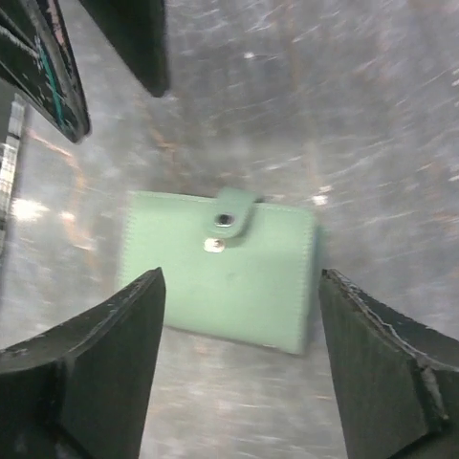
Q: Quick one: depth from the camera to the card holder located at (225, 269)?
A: Around 22.2 centimetres
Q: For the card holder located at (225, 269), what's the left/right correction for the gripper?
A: Left by 0.9 centimetres
